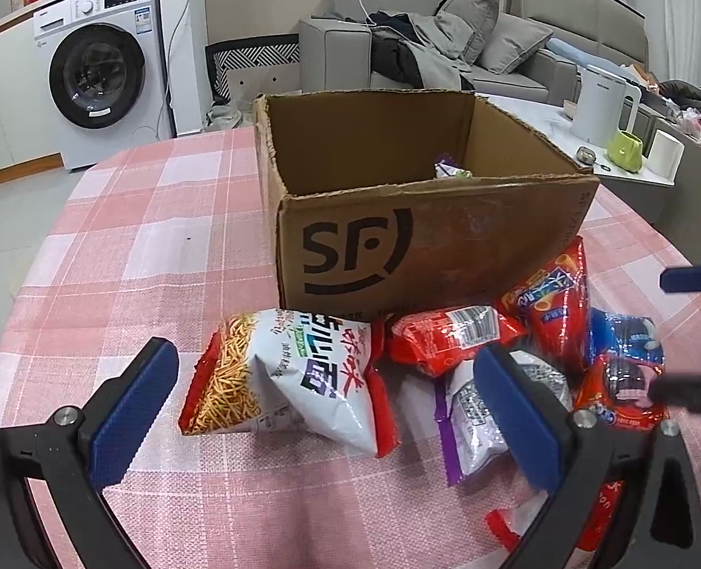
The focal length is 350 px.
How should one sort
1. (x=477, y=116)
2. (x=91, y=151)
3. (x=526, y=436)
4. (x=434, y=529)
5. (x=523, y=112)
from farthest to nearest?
1. (x=91, y=151)
2. (x=523, y=112)
3. (x=477, y=116)
4. (x=434, y=529)
5. (x=526, y=436)

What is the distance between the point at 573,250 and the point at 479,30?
211.8 cm

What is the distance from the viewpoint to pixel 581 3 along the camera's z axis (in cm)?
175.8

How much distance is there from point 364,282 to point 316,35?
169.5 cm

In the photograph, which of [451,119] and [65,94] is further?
[65,94]

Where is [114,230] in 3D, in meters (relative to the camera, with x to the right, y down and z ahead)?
(-0.275, -0.056, 0.343)

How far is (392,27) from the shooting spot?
158.2 centimetres

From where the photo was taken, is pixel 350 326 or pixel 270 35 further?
pixel 270 35

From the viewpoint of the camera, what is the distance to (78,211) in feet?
1.207

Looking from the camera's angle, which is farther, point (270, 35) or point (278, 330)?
point (270, 35)

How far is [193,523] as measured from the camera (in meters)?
0.156

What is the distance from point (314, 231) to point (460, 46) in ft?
6.722

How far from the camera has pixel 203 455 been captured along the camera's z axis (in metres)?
0.189

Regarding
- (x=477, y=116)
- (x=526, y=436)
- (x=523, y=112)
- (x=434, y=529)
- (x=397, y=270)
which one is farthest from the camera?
(x=523, y=112)

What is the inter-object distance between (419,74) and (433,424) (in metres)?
1.628

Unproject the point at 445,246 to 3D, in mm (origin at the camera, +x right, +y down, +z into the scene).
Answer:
(59, -23, 215)

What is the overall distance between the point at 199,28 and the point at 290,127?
72.53 inches

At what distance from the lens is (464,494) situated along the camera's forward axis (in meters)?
0.171

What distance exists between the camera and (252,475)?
184 millimetres

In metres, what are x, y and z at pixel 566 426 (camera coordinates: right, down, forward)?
(0.051, 0.035, 0.068)

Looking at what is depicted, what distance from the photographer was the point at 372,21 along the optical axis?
161.2 cm

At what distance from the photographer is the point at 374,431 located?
0.572 feet

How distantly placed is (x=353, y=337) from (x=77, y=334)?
0.236 m
